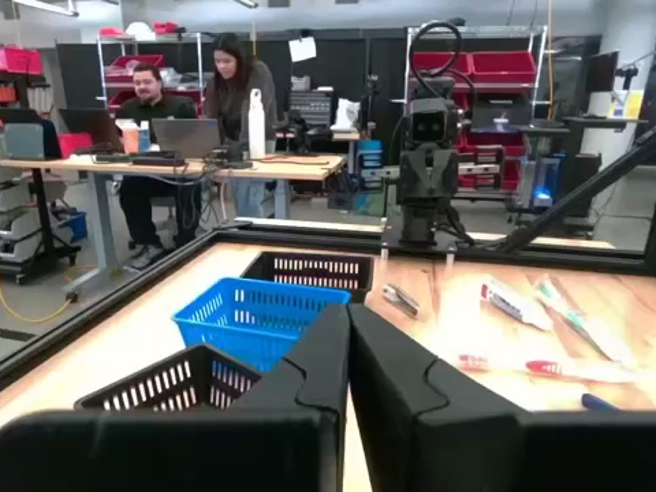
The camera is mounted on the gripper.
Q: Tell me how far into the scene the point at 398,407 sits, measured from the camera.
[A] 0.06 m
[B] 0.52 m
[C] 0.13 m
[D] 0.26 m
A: [A] 0.06 m
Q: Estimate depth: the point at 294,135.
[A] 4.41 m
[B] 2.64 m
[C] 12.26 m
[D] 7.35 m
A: [B] 2.64 m
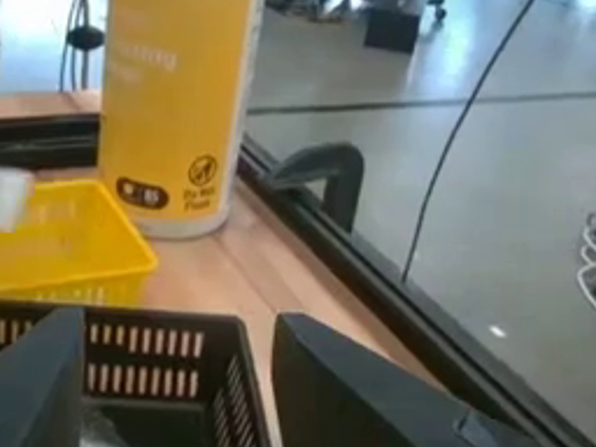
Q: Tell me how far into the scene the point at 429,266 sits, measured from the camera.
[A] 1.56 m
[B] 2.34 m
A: [B] 2.34 m
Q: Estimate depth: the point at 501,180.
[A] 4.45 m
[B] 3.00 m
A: [B] 3.00 m
